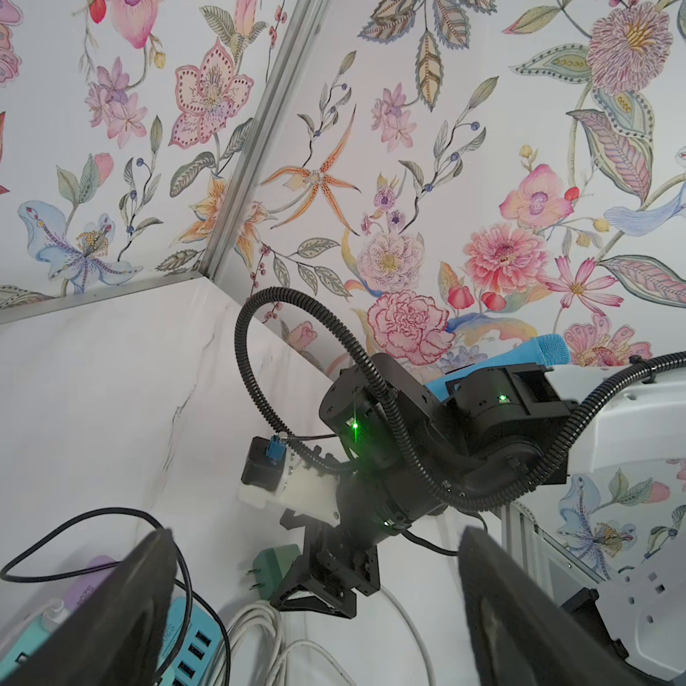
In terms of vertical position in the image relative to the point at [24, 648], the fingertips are further up.
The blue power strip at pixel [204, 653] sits 285 millimeters from the gripper's fingertips.
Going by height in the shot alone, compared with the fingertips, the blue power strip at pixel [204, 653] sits lower.
